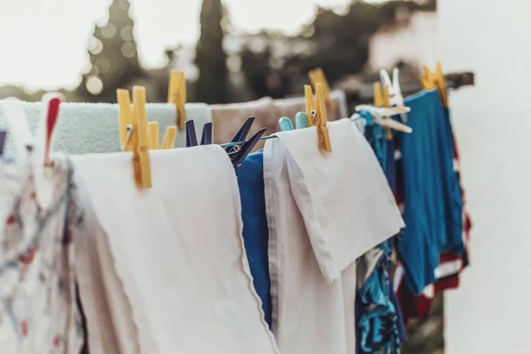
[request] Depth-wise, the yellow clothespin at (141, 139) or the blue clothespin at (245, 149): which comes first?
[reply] The yellow clothespin.
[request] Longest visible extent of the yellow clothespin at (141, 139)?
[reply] 7.7 cm.
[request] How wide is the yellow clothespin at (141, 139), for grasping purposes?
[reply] 1.3 cm.
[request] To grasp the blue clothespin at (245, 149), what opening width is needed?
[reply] 1.1 cm.
